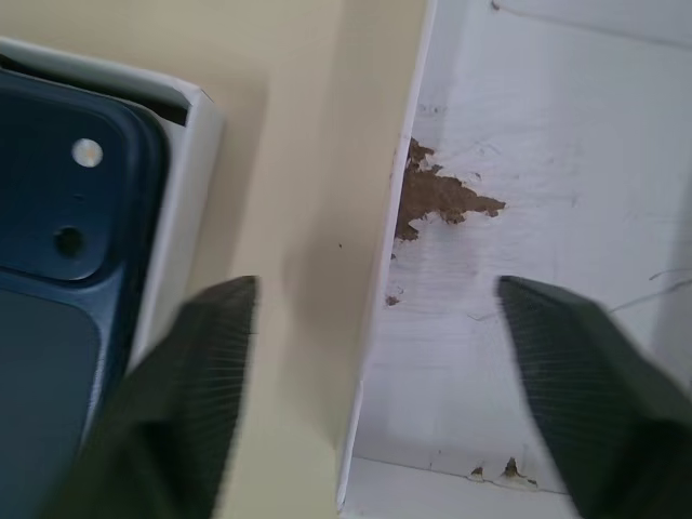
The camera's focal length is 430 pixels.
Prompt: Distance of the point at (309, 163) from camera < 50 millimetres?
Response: No

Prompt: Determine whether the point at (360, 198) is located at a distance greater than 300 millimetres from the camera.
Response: No

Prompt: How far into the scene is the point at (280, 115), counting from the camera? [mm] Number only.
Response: 120

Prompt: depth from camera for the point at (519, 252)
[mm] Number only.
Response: 122

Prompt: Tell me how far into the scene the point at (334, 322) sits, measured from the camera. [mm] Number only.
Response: 123

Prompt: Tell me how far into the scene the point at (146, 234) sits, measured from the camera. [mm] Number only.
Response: 102

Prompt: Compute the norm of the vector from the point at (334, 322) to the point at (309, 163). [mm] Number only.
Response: 46

